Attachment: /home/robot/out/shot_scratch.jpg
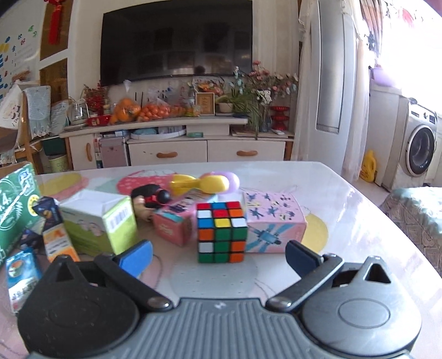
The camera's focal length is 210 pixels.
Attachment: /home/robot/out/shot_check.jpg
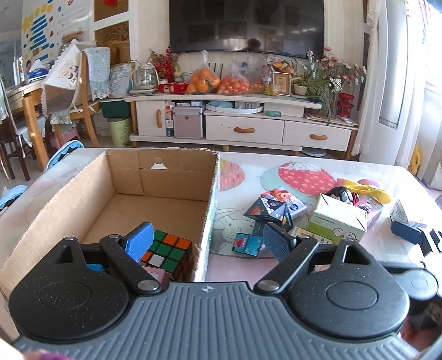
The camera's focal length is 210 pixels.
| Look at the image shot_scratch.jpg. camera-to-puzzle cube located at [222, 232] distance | 7.7 inches |
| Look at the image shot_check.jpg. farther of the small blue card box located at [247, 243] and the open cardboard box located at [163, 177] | the open cardboard box |
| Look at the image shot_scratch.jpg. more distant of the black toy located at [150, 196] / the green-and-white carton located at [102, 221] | the black toy |
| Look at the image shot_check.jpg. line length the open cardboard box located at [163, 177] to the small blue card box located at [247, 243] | 7.0 inches |
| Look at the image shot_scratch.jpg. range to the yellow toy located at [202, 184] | 10.9 inches |
